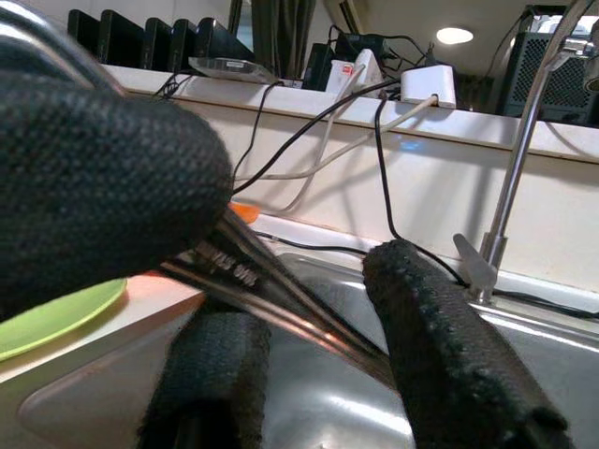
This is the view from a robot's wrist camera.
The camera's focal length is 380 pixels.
Which object lies further away from the lens, the spot at x=197, y=83 or the spot at x=179, y=355?
The spot at x=197, y=83.
Along the viewing direction, how far away is the spot at x=77, y=398 (inches)?
7.2 inches.
please estimate depth for the spot at x=395, y=94
In inches, please.
21.8 inches.
I'd like the distance from the camera to the spot at x=350, y=240. In inches, please.
23.3 inches.
Which is closest to the camera between the spot at x=32, y=192 and the spot at x=500, y=238?
The spot at x=32, y=192.
